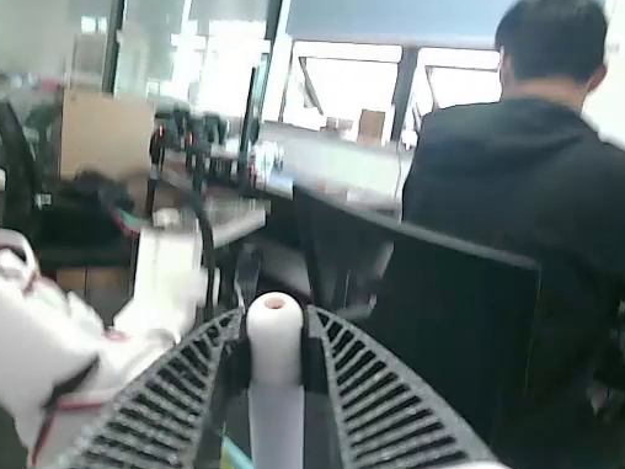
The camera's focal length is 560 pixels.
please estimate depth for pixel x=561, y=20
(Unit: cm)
About 78.6 cm.

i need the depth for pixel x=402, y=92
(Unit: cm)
About 239.4 cm.

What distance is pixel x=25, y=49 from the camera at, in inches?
111.1 in or so.

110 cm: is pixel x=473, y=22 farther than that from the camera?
yes

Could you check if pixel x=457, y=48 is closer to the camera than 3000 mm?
yes

